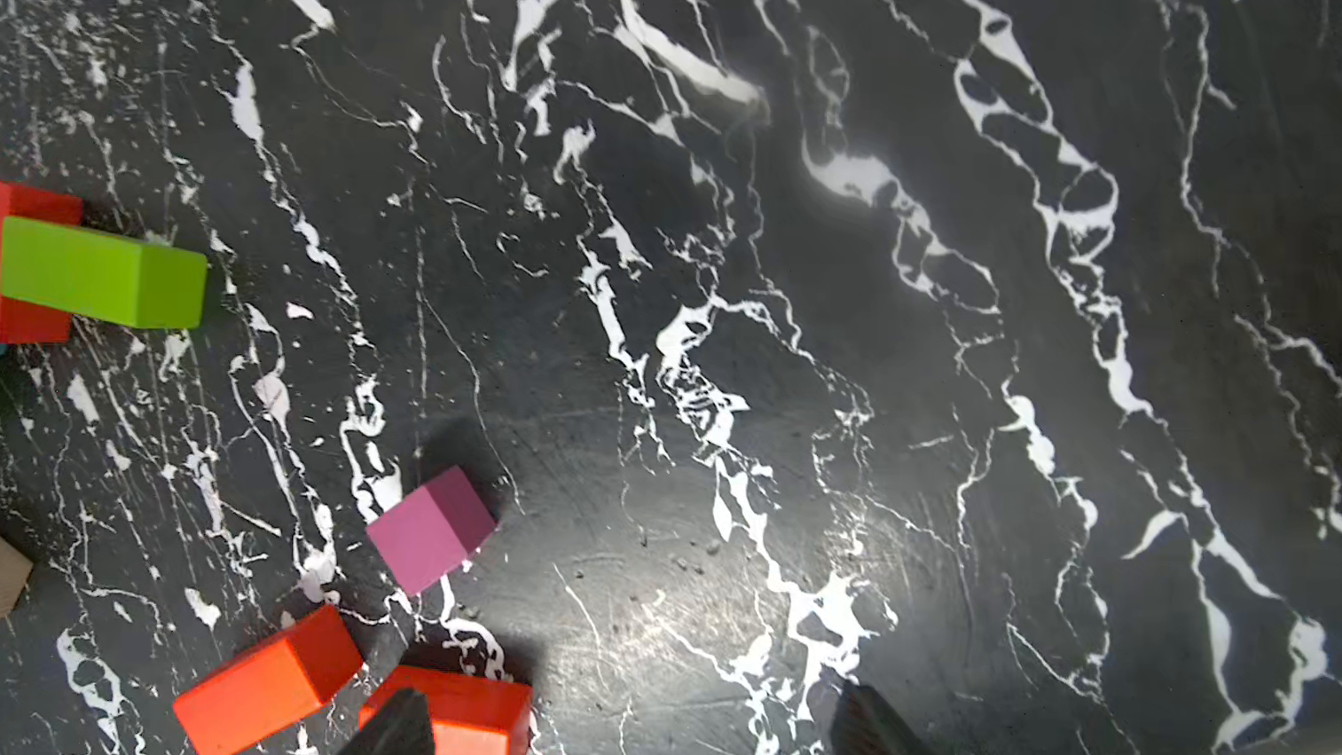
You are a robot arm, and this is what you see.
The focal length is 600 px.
Q: Would the red-orange block @ (297, 668) go between two walls 1.8 centimeters apart? Reply YES or NO.
A: NO
Q: Please tell me the depth of the green bar @ (72, 269) as seen from the camera. (Unit: centimeters) Number only.
A: 22.4
Q: What's the range from the camera to the purple cube? (Unit: centimeters) Number only.
A: 21.5
Q: Let's figure out how wide the green bar @ (72, 269) is. (Unit: centimeters) Number only.
A: 3.0
Q: What is the distance between the red-orange block @ (297, 668) and the purple cube @ (427, 535), measured point to point? (Unit: centimeters) Number only.
A: 7.5
